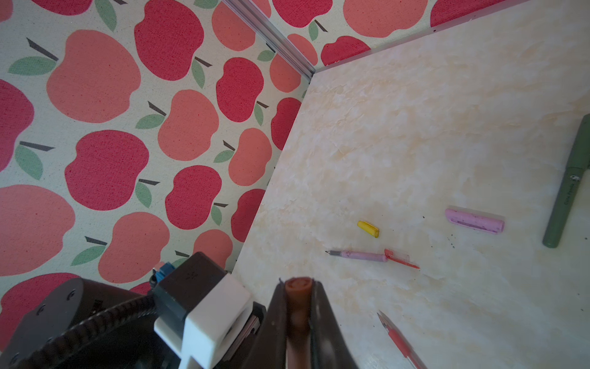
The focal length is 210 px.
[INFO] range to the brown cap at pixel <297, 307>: 8 centimeters
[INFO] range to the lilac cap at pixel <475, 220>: 26 centimeters
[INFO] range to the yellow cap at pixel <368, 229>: 36 centimeters
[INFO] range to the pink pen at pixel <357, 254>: 36 centimeters
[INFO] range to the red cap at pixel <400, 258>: 31 centimeters
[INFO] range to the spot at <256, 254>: 59 centimeters
